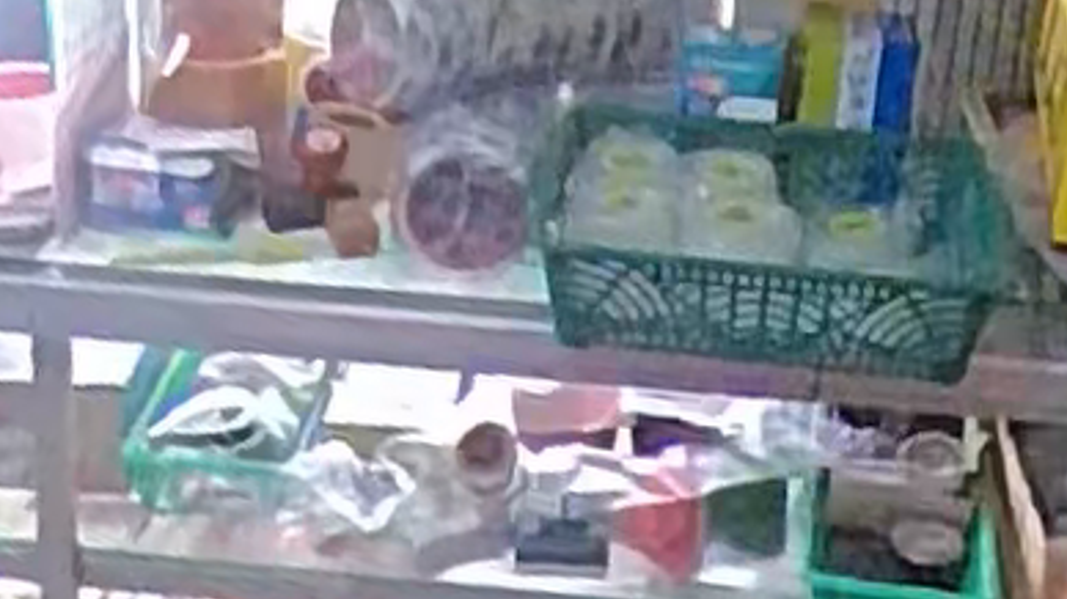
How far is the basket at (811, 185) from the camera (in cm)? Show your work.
Endpoints: (538, 222), (1012, 266)
True span ≈ 31.1 cm
Span in the image = sqrt((1012 - 538)^2 + (266 - 222)^2) = 476 px
Focal length ≈ 1790 px
Distance from the camera = focal length * true span / span in the image = 1790 * 31.1 / 476 = 117.0 cm
